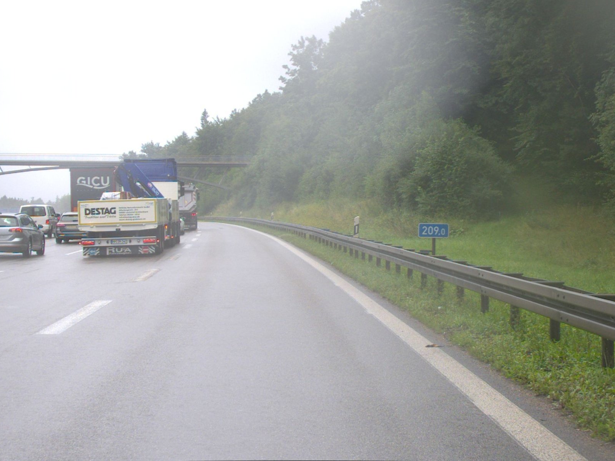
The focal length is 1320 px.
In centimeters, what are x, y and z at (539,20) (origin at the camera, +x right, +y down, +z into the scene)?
(1071, -961, 6089)

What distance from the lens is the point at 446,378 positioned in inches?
467

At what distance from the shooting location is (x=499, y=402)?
10.3m

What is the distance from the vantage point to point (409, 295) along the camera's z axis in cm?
2182

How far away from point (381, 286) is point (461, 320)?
8.42m

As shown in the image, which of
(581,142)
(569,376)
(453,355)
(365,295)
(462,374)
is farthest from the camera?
(581,142)

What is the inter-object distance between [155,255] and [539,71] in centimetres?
2549

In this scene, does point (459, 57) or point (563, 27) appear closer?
point (563, 27)

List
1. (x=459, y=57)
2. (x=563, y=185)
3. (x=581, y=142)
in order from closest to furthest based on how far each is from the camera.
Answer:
(x=581, y=142), (x=563, y=185), (x=459, y=57)

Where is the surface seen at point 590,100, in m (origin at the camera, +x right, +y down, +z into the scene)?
(12.70, -5.79, 59.16)

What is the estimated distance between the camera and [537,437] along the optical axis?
28.9ft

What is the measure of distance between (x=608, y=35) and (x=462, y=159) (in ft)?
26.7

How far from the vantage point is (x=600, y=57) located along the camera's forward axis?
54911 mm

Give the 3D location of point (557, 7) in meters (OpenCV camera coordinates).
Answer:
(10.61, -9.43, 56.11)

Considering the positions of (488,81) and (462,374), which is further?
(488,81)

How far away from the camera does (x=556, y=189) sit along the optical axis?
6421 centimetres

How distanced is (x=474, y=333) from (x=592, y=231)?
35.8 metres

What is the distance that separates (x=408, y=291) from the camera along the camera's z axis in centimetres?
2309

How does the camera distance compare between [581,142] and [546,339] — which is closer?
[546,339]

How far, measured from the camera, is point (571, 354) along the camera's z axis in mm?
12755

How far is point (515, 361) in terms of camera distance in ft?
39.7

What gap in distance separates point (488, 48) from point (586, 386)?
70.1 meters

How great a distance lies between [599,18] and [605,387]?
45.4 m
